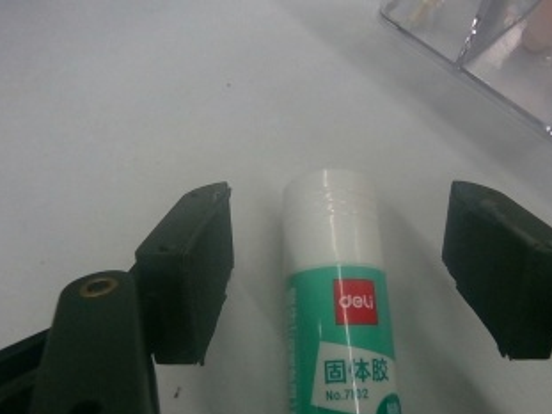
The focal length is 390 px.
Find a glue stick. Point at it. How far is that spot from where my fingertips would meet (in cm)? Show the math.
Where the fingertips would meet: at (342, 235), depth ≈ 11.2 cm
Glue stick: at (341, 359), depth ≈ 8.0 cm
Forward = object depth - fingertip depth = 8.0 - 11.2 = -3.2 cm
Right of the fingertips ≈ -0.3 cm
Down from the fingertips ≈ 2.4 cm
Distance = sqrt(forward^2 + right^2 + down^2) = sqrt((-3.2)^2 + (-0.3)^2 + 2.4^2) = 4.0 cm
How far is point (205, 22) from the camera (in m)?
0.15
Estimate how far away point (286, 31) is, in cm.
15.3
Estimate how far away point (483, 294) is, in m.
0.08
